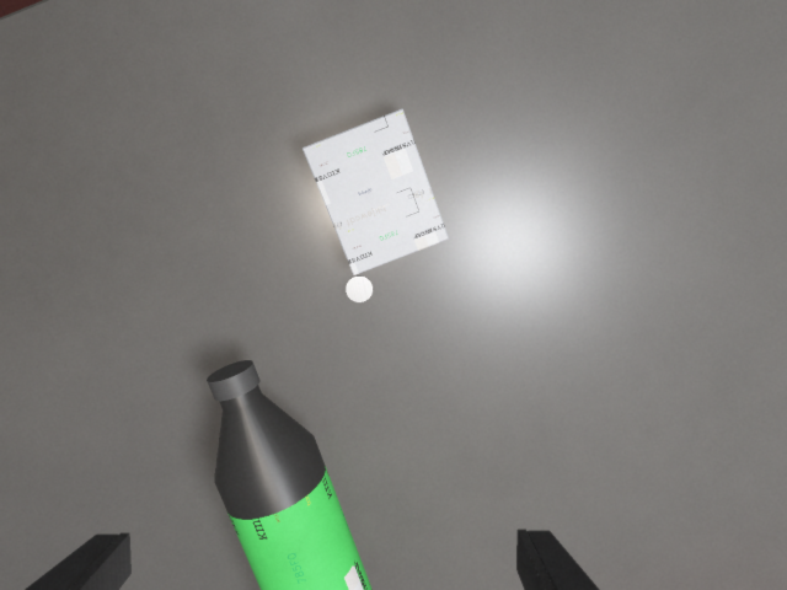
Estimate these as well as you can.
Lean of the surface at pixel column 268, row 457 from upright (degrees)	56
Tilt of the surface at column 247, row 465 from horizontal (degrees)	27
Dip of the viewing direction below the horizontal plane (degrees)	76
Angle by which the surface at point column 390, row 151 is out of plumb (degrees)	90
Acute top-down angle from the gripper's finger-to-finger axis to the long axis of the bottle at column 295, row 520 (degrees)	73
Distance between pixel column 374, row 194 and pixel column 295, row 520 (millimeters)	206
